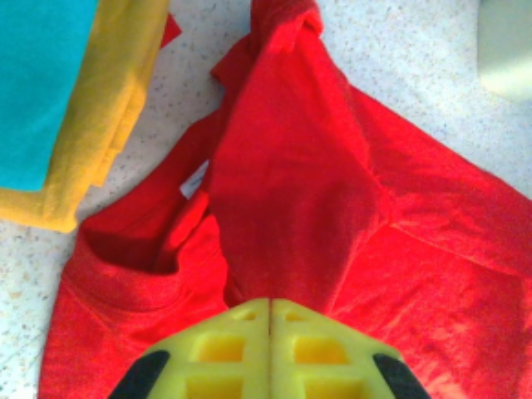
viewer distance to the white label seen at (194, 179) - 0.204 m.
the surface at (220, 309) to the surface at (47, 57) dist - 0.168 m.
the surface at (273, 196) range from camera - 0.194 m.
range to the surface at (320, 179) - 0.206 m.
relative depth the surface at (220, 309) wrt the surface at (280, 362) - 0.157 m.
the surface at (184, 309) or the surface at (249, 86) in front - The surface at (249, 86).
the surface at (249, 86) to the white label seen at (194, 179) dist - 0.067 m.
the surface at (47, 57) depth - 0.118 m.
